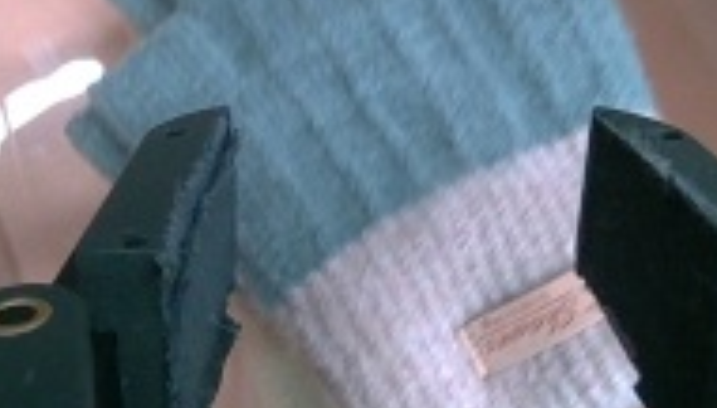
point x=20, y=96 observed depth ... 22 centimeters
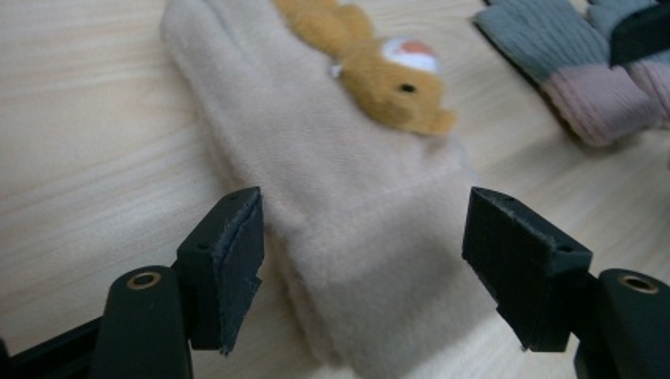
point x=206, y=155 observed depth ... 14 centimeters
